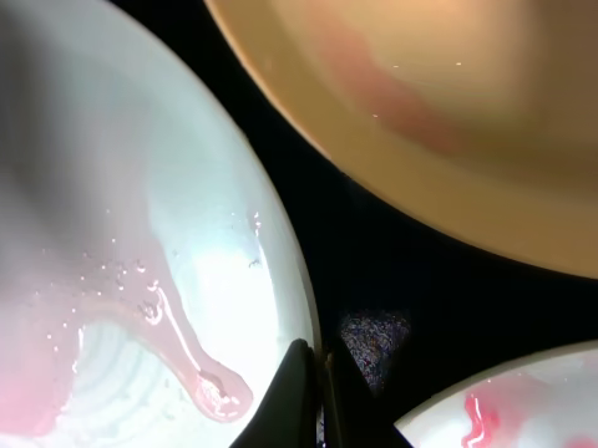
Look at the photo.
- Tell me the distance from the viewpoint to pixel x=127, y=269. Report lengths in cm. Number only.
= 11.9
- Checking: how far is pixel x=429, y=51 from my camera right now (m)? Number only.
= 0.083
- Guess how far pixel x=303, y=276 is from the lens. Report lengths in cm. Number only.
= 10.4
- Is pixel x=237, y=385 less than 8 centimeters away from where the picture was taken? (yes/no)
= No
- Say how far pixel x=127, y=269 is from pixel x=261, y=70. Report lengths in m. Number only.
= 0.070
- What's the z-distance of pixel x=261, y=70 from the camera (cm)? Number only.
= 8.9
